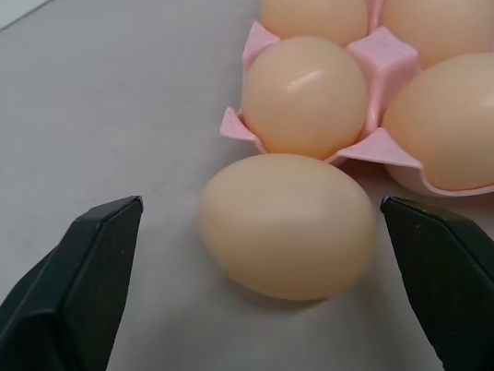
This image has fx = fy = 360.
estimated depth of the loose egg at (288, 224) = 3 inches
